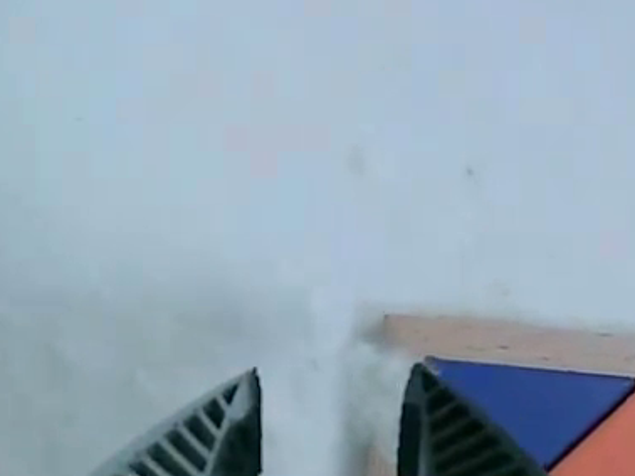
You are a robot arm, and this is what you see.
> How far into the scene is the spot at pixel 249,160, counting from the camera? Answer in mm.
174 mm
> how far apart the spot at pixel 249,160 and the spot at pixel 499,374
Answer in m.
0.072 m
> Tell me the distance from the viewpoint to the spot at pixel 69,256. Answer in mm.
166 mm
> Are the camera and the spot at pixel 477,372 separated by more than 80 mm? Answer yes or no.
yes
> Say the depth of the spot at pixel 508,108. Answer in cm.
18.0 cm
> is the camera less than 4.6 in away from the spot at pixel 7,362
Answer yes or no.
no
